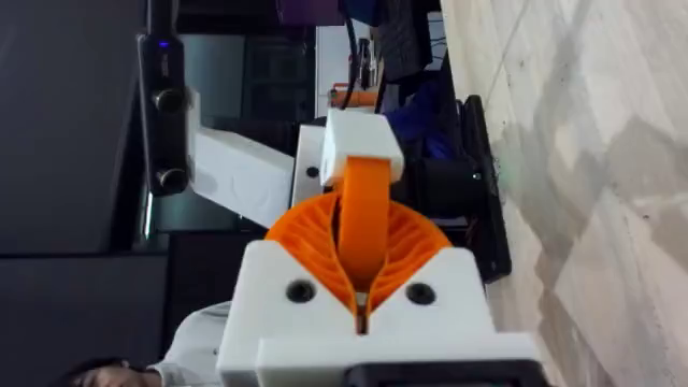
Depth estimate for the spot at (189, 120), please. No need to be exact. about 33 cm
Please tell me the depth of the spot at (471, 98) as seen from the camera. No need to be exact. about 45 cm
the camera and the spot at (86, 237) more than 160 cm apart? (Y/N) Y
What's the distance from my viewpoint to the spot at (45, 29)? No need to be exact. about 282 cm
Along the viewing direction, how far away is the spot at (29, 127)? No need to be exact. about 259 cm
